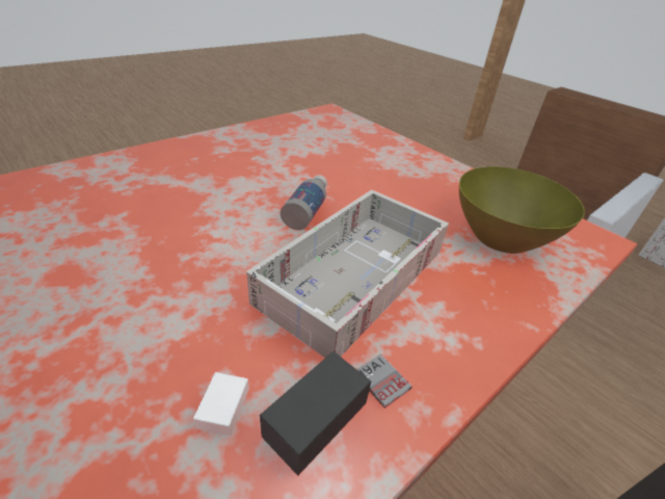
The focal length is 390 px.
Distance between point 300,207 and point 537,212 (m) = 0.429
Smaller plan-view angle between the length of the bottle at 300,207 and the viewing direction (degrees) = 15
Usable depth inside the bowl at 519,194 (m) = 0.085
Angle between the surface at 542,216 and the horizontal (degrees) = 56
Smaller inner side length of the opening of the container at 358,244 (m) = 0.130
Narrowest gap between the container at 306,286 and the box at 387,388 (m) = 0.026
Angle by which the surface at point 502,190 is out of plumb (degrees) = 30
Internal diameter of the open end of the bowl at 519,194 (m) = 0.195
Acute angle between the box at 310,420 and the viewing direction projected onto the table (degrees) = 39
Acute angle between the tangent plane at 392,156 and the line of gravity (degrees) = 90
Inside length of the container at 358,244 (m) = 0.272
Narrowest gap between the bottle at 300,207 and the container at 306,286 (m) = 0.047
